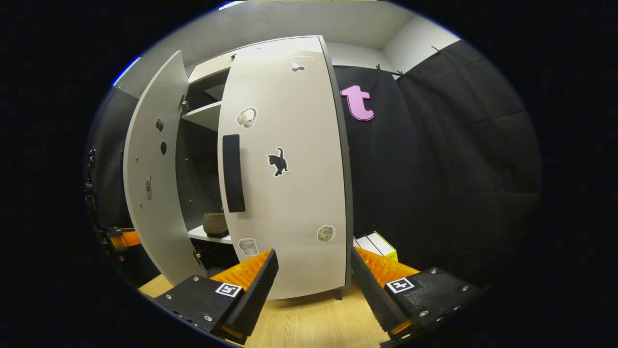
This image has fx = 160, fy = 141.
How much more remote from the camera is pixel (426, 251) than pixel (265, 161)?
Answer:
around 41.3 centimeters
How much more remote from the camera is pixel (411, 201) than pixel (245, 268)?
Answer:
around 65.3 centimeters
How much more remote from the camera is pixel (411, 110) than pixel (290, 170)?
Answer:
around 47.9 centimeters
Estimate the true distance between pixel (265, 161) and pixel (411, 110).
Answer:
around 102.1 centimeters
